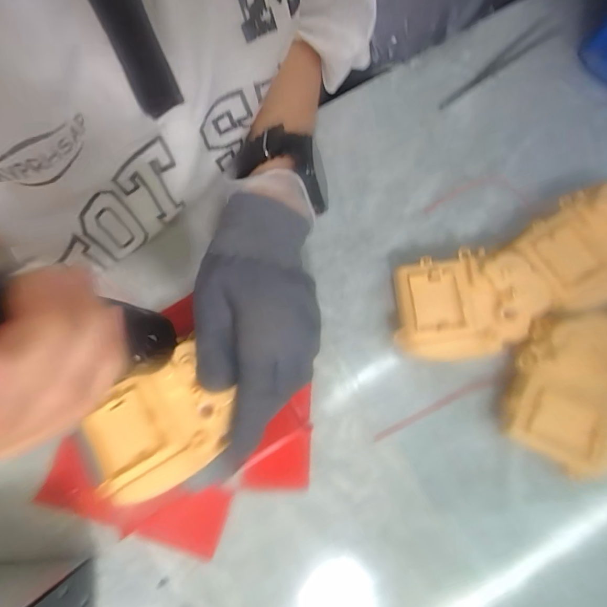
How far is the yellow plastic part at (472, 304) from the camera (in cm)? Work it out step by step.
Opposite edges: (395, 300), (552, 300)
Real size ≈ 11.4 cm
Size in pixels = 552 − 395 = 157 px
Focal length ≈ 370 px
Distance = focal length × real size / size in pixels = 370 × 11.4 / 157 = 26.9 cm
